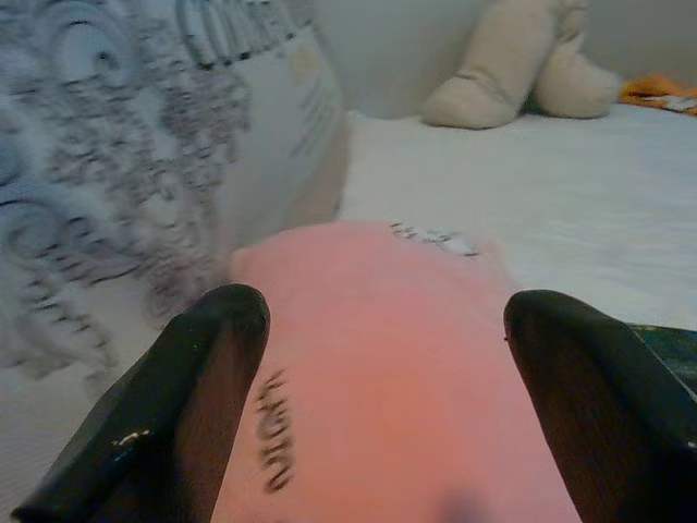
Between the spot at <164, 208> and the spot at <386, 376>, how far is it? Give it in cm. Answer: 17.6
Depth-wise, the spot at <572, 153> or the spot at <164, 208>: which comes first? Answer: spot at <164, 208>
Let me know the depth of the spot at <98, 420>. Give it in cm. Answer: 6.0
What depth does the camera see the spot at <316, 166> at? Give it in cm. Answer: 66.7
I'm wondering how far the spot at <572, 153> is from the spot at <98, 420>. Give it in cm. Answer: 97.8
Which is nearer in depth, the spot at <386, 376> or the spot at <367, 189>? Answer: spot at <386, 376>
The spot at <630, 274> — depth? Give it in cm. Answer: 53.9
